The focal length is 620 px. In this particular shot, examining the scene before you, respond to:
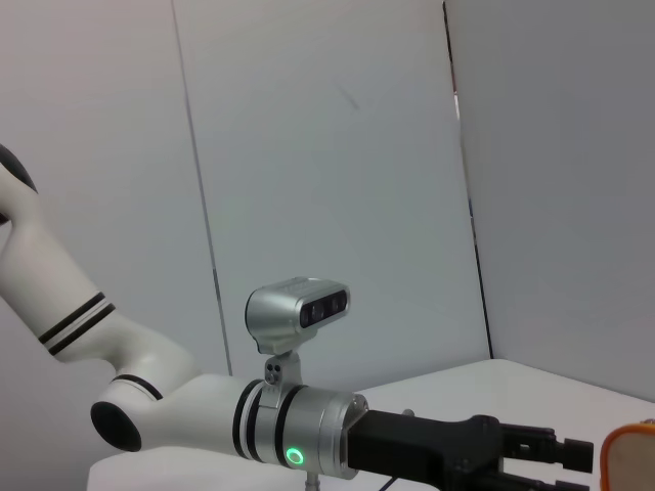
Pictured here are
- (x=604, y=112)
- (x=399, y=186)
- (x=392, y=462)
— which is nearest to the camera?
(x=392, y=462)

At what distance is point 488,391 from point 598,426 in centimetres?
19.6

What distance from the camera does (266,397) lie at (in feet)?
1.614

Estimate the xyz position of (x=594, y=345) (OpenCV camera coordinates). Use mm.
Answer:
(358, 136, 863)

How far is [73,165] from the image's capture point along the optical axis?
0.849 meters

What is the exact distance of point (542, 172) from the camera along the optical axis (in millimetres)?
891

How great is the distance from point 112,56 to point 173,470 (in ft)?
1.828

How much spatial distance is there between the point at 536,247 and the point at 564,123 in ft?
0.627

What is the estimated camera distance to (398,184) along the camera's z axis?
101.2cm

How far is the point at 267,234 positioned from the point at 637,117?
1.706 feet

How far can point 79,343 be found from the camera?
52.3 cm

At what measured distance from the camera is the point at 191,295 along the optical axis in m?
0.910

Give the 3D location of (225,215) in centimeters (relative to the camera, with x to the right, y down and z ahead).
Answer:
(-16.2, -4.7, 92.1)

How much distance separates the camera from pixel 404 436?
0.434 meters

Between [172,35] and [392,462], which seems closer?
[392,462]

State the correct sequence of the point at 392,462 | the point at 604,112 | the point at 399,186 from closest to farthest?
the point at 392,462, the point at 604,112, the point at 399,186

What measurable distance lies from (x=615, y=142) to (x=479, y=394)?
0.393 meters

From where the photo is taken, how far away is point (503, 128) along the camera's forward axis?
3.111 feet

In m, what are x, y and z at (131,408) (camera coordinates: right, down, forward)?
(-0.168, 0.134, 0.517)

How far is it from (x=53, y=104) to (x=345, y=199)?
435 millimetres

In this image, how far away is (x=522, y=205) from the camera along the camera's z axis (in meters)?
0.942

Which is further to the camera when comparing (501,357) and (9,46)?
(501,357)

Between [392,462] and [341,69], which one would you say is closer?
[392,462]
